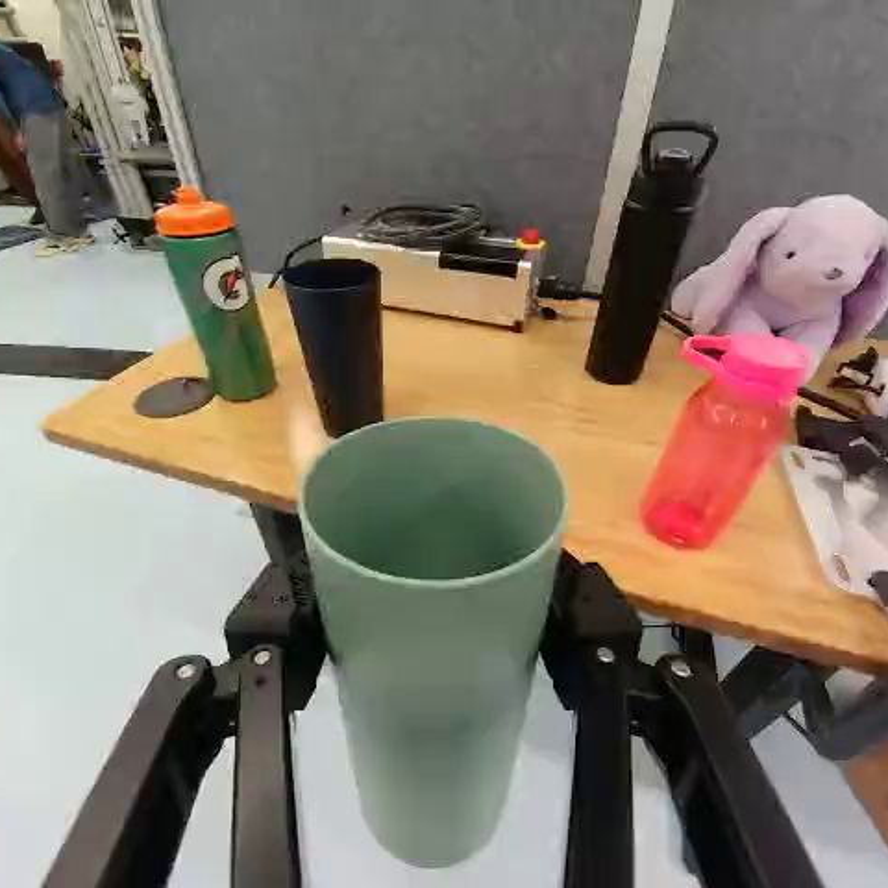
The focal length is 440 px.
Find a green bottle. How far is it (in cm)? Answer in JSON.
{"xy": [221, 306], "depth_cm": 43.7}
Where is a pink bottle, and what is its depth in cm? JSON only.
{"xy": [720, 454], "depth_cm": 30.5}
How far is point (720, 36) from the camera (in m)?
0.55
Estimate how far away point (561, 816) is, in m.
0.70
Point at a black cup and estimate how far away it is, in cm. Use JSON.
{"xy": [337, 341], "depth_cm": 38.4}
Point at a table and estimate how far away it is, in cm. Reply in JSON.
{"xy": [587, 489], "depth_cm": 41.4}
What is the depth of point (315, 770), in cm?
75.7
